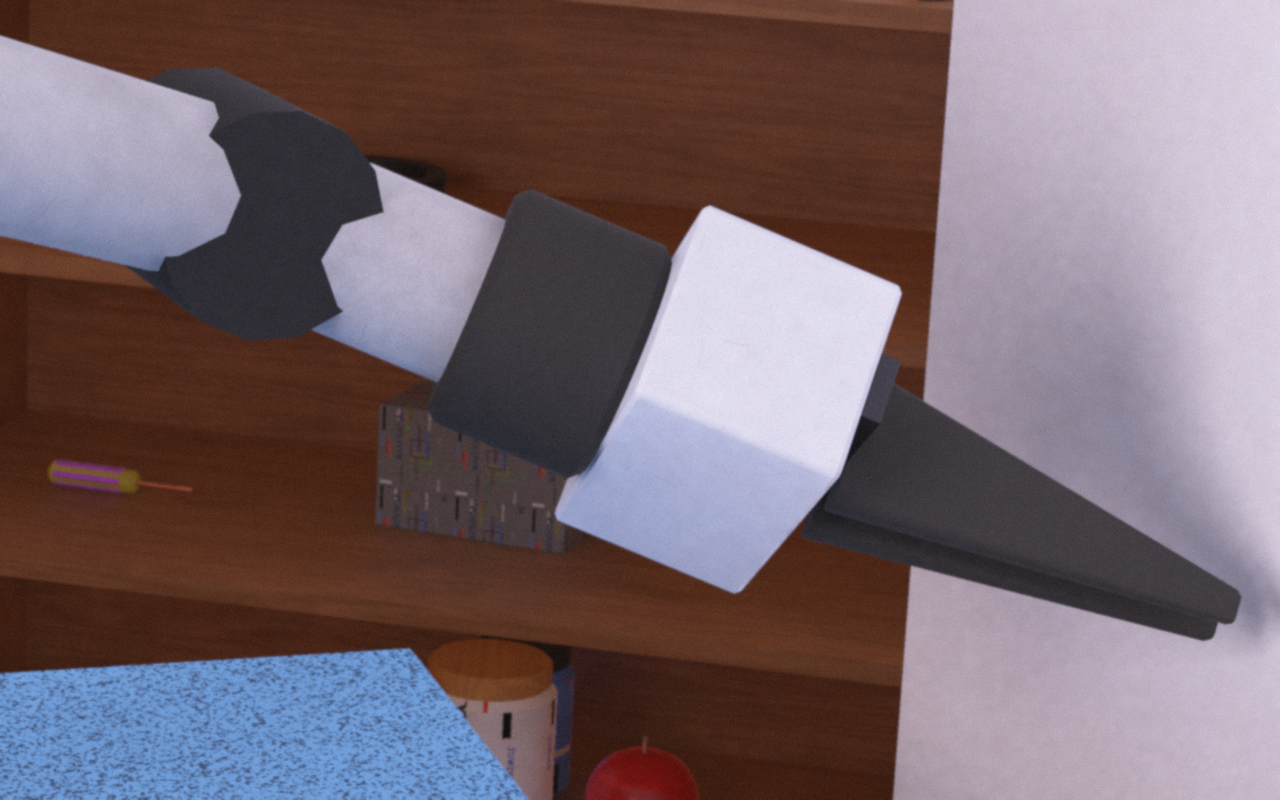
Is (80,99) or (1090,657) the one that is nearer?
(80,99)

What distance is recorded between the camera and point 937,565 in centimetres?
92.1

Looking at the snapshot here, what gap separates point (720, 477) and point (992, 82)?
27.8cm

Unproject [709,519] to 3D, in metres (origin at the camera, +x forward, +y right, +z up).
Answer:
(0.909, 0.019, -0.032)

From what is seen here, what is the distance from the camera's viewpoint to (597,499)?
921 millimetres

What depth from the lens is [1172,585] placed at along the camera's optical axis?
91.6 centimetres

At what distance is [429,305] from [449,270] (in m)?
0.011

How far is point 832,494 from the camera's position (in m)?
0.900

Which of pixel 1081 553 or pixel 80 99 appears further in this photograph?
pixel 1081 553

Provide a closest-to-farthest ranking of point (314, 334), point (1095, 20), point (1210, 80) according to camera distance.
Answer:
point (1210, 80) < point (1095, 20) < point (314, 334)

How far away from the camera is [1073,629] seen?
3.504 feet

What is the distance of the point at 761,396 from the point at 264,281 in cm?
13.4

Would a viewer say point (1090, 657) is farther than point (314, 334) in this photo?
No

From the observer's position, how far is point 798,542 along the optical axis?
83.23 inches

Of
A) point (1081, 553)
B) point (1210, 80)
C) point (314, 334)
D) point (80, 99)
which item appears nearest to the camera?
point (80, 99)

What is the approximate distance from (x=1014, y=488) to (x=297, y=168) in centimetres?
21.3

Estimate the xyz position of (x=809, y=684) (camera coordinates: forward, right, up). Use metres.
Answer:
(2.241, 0.114, -0.191)

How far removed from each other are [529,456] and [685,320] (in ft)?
0.213

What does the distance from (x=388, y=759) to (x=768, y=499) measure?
0.644 ft

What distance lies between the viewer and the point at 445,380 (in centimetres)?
88.5

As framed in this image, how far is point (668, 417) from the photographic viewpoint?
861 mm

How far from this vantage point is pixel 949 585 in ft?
3.802

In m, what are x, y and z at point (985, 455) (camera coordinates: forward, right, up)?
(0.912, 0.094, -0.015)
